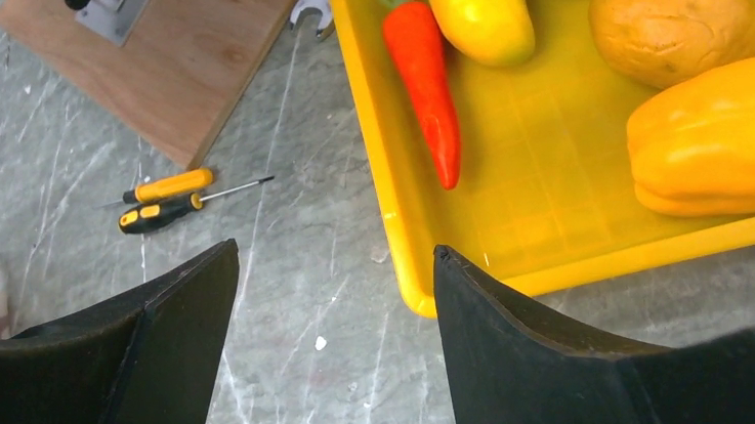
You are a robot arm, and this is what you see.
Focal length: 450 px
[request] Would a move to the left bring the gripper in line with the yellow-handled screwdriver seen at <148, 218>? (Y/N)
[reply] Y
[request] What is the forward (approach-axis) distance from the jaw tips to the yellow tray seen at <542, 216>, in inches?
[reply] Approx. 3.8 inches
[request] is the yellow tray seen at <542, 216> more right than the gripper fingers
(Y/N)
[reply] Y
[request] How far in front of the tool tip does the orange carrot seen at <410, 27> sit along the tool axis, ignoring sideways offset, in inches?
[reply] Approx. 8.4 inches
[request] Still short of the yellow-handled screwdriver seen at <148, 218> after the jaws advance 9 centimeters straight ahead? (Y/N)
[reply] Y
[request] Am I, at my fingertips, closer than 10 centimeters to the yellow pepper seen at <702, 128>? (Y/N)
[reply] N
